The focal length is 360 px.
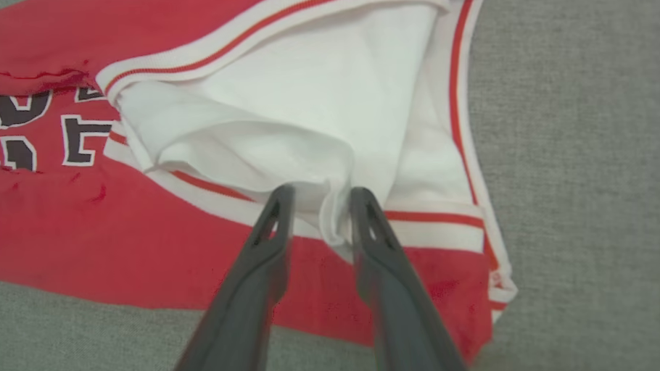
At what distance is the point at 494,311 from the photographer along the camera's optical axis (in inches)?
4.78

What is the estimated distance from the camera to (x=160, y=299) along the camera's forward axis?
14.3 centimetres

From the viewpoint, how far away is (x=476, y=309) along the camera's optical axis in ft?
0.372

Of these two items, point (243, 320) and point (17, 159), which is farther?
point (17, 159)

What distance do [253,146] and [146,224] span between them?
64mm

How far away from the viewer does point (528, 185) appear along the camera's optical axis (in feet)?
0.440

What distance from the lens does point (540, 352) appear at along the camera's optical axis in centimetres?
12.4

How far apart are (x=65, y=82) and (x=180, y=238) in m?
0.114

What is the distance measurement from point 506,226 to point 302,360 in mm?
93

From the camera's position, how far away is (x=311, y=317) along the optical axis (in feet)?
0.434

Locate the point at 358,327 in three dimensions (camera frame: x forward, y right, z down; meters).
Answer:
(0.126, 0.010, 0.050)

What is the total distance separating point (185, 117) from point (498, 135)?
11.7 centimetres

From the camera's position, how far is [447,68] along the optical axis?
142mm

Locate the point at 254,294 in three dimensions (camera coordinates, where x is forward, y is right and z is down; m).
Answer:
(0.073, -0.015, 0.022)

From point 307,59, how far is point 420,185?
0.206ft

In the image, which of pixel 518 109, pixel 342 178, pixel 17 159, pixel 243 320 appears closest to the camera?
pixel 243 320

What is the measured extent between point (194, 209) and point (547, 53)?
156 mm

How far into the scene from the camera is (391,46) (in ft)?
0.409

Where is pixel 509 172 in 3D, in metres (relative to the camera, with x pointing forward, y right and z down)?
(0.136, 0.069, -0.005)

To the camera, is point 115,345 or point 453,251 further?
point 115,345

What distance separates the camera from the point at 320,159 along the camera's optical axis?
11.3 centimetres

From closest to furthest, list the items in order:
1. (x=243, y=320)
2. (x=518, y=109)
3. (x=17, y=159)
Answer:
(x=243, y=320) → (x=518, y=109) → (x=17, y=159)
